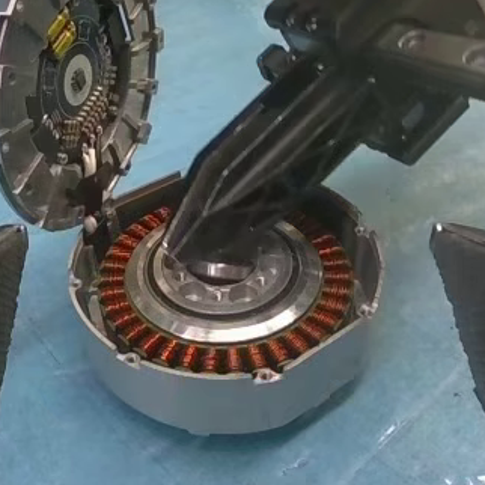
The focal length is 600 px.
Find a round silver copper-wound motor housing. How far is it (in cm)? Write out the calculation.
Pixel: (210, 363)
Edge pixels: (73, 298), (372, 319)
Span in pixels = √((372 - 73)² + (319 - 298)²) = 300 px
Actual span ≈ 8.5 cm
Distance = focal length × actual span / span in pixels = 600 × 8.5 / 300 = 17.0 cm
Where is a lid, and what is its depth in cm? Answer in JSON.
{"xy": [76, 36], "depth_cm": 17.3}
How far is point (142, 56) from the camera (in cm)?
20.8
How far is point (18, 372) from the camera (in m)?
0.189
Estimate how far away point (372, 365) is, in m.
0.185
